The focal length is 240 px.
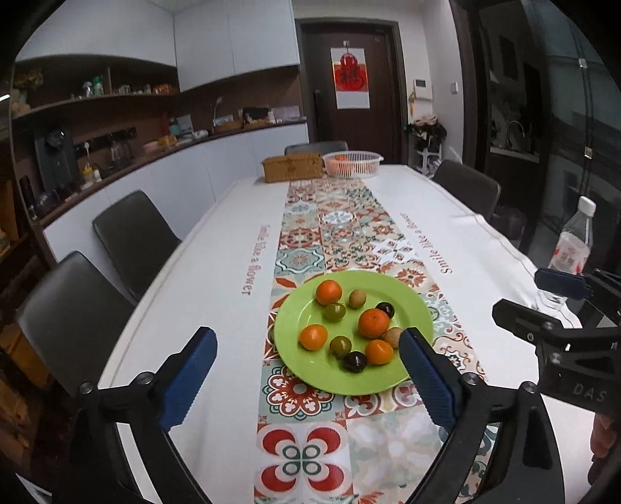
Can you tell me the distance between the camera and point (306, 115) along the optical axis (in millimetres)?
1841

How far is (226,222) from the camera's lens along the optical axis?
0.71 m

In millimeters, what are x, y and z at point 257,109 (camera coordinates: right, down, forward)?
(-448, -1373, 1776)

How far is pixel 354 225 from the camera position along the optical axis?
59.5 centimetres

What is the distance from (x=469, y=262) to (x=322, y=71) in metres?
2.31

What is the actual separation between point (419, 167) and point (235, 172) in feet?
5.63

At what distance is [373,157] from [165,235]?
1.06 meters

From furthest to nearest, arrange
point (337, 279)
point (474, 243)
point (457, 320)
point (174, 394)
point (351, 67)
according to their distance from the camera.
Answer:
point (351, 67), point (474, 243), point (337, 279), point (457, 320), point (174, 394)

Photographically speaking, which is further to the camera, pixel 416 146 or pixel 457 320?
pixel 416 146

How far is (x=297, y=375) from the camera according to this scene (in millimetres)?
258

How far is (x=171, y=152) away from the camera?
128.2cm

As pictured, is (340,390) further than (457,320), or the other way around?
(457,320)

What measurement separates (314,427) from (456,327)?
9.72 inches

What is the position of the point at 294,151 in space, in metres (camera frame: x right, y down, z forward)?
(-0.074, -0.619, 1.212)

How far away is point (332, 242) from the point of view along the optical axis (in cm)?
53.4

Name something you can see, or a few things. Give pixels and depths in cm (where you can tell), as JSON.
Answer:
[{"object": "green plate", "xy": [417, 310], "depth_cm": 31.8}, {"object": "white slotted basket", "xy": [352, 163], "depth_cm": 89.2}, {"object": "wicker box", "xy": [293, 167], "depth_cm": 96.8}, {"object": "water bottle", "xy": [573, 240]}]

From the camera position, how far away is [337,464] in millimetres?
180

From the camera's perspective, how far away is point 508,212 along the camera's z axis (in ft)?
5.46
